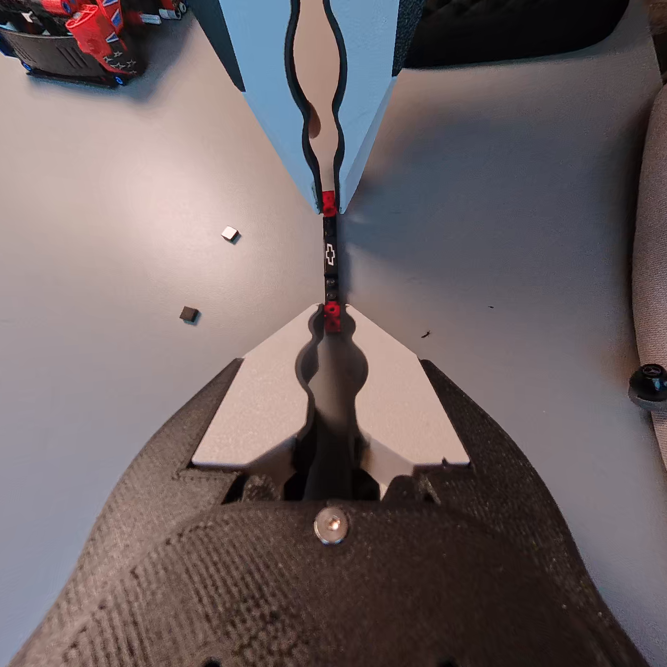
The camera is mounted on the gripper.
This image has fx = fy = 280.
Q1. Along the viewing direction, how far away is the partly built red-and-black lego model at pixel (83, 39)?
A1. 7.6 in

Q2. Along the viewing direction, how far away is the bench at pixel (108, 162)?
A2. 8.1 in

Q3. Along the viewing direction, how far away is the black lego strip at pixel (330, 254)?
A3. 6.2 in

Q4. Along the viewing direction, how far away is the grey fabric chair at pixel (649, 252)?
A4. 5.2 in

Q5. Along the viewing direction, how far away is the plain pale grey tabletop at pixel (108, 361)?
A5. 6.3 in

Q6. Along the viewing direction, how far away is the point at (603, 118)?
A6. 7.0 in

